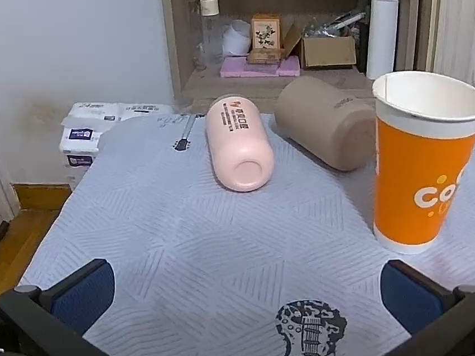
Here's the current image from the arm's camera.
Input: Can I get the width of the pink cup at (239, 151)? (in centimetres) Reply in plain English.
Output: It measures about 5.9 cm.
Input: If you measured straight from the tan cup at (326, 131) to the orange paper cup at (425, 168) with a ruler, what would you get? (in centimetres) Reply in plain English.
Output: My estimate is 14.7 cm.
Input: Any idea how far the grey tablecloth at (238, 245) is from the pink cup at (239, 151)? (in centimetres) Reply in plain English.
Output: That's roughly 8.9 cm.
